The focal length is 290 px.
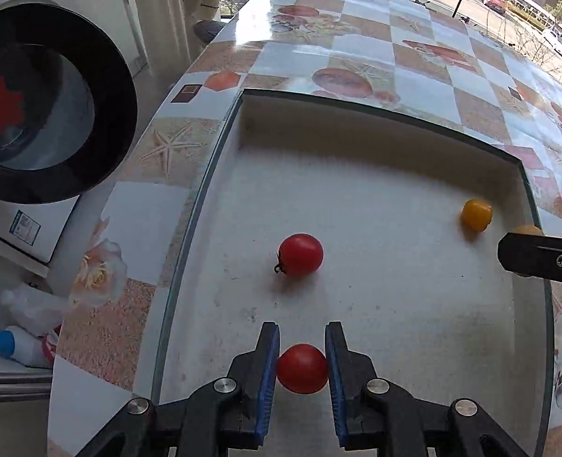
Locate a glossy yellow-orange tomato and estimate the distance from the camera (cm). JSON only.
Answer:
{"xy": [476, 214], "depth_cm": 15.5}

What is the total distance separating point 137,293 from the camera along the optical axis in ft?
0.49

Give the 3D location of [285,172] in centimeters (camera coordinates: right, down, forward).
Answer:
(0.3, -3.5, 18.0)

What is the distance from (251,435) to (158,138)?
20.2 cm

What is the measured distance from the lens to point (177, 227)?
16.7 cm

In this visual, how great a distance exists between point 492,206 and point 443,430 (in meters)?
0.18

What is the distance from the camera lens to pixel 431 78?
24.3cm

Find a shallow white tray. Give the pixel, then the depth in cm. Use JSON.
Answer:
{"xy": [393, 199], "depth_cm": 17.3}

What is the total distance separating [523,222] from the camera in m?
0.15

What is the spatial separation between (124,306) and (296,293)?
0.329 ft

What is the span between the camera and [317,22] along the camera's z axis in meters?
0.28

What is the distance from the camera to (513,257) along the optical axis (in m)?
0.10

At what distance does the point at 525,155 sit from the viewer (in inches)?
8.19

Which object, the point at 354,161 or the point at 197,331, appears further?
the point at 354,161

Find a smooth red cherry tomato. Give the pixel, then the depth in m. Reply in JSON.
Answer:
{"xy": [302, 367], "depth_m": 0.104}

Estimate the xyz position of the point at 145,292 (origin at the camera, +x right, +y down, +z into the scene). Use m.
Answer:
(-0.078, 0.035, 0.150)

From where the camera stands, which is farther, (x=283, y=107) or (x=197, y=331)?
(x=283, y=107)

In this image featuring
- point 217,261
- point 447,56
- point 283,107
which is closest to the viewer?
point 217,261

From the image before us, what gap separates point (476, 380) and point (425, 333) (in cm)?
4.9

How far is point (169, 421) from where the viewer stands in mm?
64
